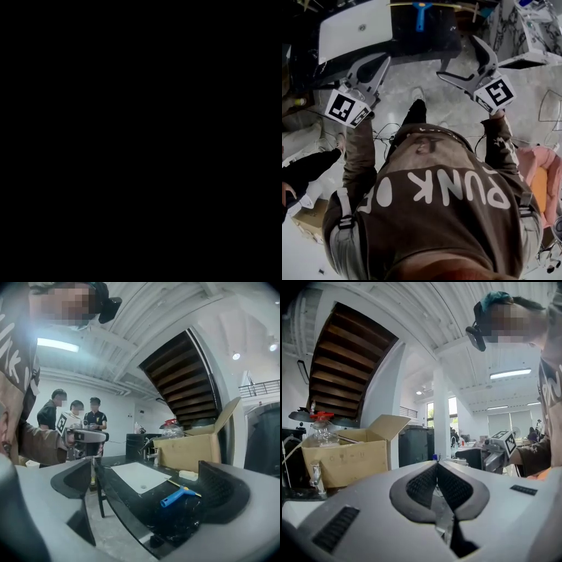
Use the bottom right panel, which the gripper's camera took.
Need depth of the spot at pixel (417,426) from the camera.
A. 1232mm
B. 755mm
A.

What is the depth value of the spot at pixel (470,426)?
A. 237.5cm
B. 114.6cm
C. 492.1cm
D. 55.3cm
C.

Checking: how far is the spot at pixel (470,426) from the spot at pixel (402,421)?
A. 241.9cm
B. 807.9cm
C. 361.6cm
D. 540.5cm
D.

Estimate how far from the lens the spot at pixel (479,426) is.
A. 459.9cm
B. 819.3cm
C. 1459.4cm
A.

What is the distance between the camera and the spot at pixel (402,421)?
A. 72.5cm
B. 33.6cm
A.

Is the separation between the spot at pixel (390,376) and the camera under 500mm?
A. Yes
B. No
B.

